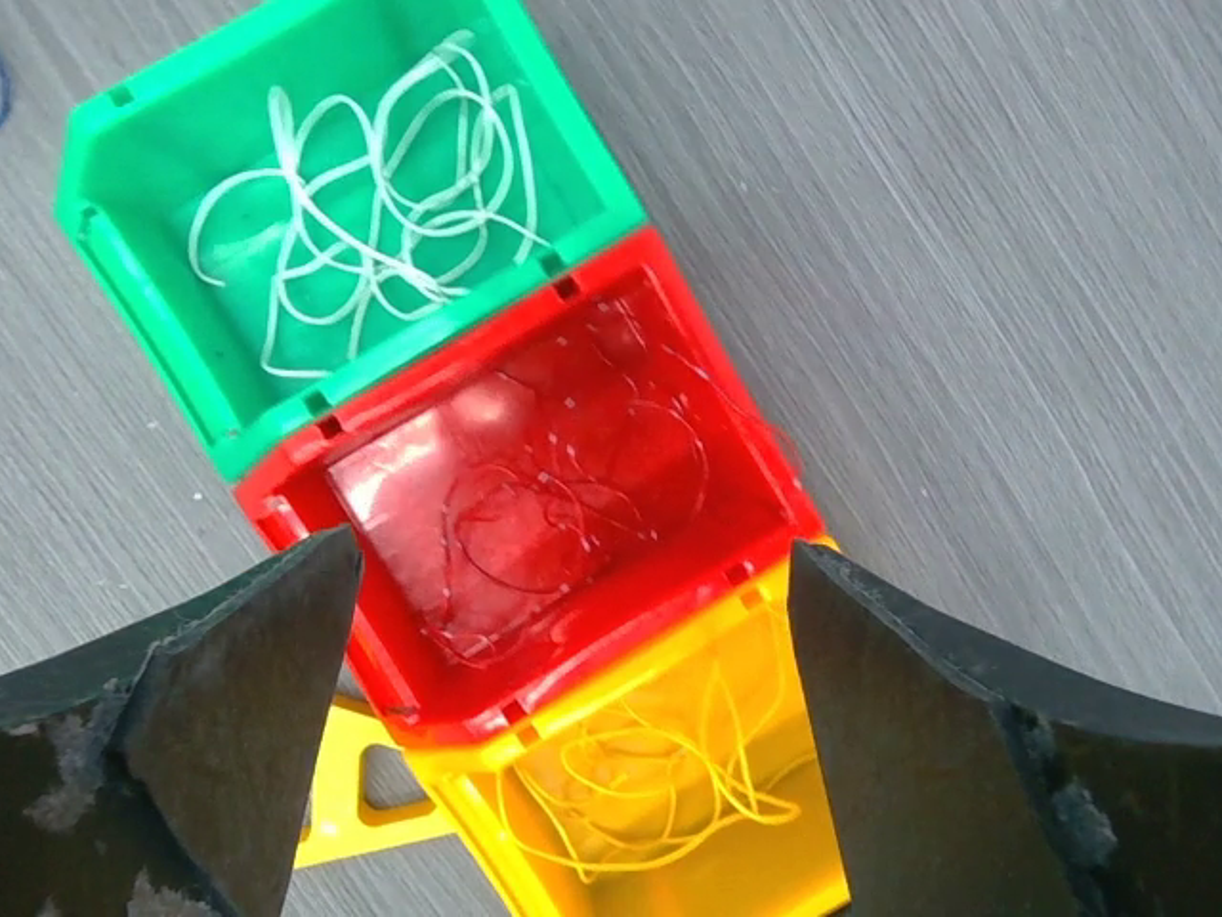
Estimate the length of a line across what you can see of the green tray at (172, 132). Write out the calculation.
Actual size ~ 18.1 cm
Edges: (123, 314), (547, 48)
Size in pixels = sqrt((547 - 123)**2 + (314 - 48)**2) = 501 px
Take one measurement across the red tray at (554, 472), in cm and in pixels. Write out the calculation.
Actual size ~ 11.7 cm
Edges: (439, 352), (623, 652)
Size in pixels = sqrt((623 - 439)**2 + (652 - 352)**2) = 352 px
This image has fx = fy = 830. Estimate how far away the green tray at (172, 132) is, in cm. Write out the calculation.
Distance from the camera = focal length * actual size / size in pixels = 830 * 18.1 / 501 = 30.0 cm
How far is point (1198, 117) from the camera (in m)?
0.362
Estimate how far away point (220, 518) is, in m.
0.346
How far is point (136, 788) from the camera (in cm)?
7.8
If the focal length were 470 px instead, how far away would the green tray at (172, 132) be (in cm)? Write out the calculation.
Distance from the camera = focal length * actual size / size in pixels = 470 * 18.1 / 501 = 17.0 cm
